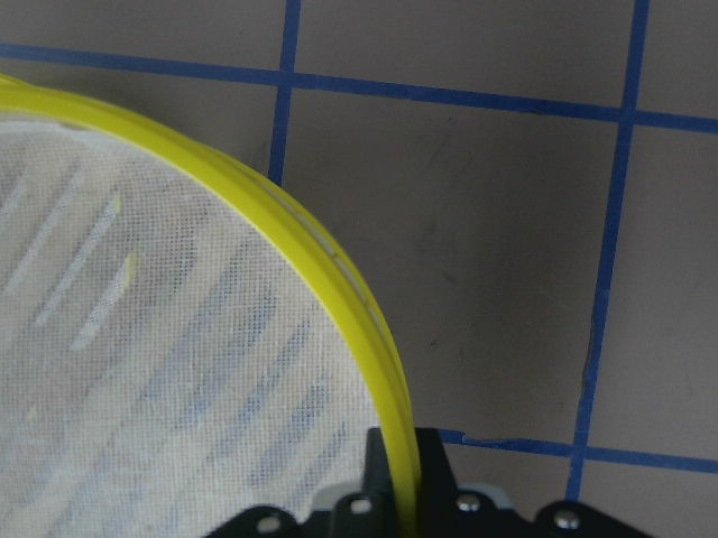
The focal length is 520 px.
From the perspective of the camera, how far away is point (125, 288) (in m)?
0.154

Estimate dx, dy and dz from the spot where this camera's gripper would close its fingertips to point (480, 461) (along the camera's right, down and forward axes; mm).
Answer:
(72, 81, 215)

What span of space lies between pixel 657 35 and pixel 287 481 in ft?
1.200

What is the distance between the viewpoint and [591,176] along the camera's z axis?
0.356 metres

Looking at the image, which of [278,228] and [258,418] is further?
[258,418]

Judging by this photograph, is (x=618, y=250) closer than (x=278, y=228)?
No

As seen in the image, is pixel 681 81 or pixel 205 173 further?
pixel 681 81

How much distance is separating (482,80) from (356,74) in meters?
0.086

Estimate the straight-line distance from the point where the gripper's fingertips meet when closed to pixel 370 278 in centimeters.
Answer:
21.2

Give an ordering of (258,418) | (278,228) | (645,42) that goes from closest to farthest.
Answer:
(278,228), (258,418), (645,42)

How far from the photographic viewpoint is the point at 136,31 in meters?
0.356

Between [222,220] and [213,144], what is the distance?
0.237m

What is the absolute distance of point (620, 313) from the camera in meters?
0.363

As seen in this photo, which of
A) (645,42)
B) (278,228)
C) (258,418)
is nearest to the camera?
(278,228)

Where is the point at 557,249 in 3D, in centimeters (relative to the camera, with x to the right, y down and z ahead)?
(13.3, -1.1, 36.1)

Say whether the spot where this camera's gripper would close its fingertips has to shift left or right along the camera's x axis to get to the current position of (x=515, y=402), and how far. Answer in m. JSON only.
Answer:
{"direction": "right", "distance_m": 0.096}

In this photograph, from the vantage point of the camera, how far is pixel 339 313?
0.118 meters

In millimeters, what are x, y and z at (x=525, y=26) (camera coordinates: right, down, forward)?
(108, -162, 349)

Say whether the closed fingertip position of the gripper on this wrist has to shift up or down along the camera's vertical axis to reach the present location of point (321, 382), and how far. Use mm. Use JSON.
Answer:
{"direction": "up", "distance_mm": 26}

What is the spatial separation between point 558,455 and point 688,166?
0.728ft

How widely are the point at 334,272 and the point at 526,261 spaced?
270 millimetres

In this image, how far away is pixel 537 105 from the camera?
1.159 ft

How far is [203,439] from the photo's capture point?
0.158m

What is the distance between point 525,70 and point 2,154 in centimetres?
31.1

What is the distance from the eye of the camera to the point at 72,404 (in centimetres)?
15.9

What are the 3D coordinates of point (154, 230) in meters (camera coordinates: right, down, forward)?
(-0.061, -0.010, 0.149)

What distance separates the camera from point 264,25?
0.353 meters
